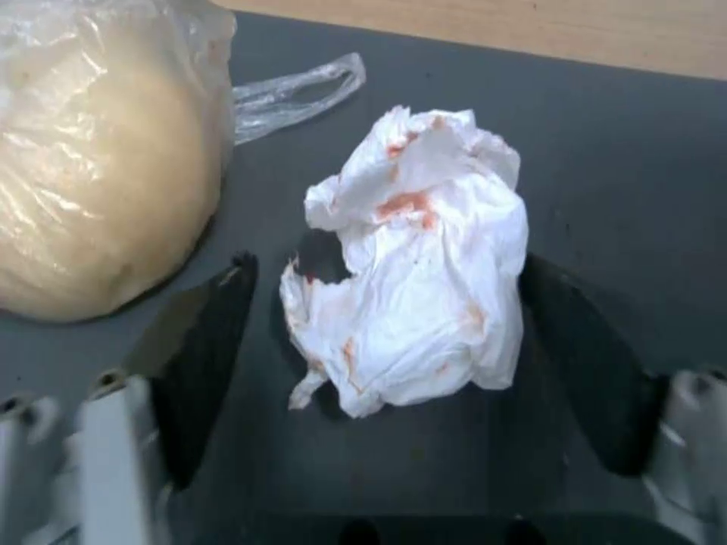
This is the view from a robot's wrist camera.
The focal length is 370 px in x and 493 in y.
Prompt: What's the 3D distance the crumpled white tissue at x=424, y=273 to point x=281, y=456? Answer in a sentence.
Response: My estimate is 5.5 centimetres.

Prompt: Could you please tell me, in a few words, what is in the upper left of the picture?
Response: A round beige item in a clear plastic bag.

Prompt: The crumpled white tissue at x=424, y=273 — depth? Tell me briefly.
Response: 10.0 centimetres or so.

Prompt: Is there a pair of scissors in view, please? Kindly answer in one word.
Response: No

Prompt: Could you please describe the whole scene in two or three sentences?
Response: A crumpled white tissue with reddish-orange stains lies on a dark grey surface, between the two dark fingers of a gripper. To the upper left is a round, beige item in a clear plastic bag, and a strip of light wood runs along the top edge.

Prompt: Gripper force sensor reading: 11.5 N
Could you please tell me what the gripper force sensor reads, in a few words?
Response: It reads 11.5 N.

